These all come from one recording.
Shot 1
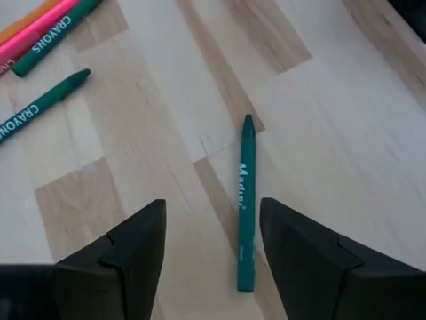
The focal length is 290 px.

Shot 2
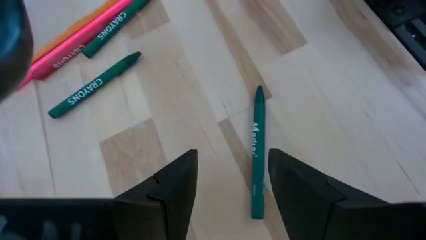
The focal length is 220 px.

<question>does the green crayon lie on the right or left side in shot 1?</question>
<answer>Left.</answer>
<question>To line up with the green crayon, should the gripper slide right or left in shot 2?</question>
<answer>Left.</answer>
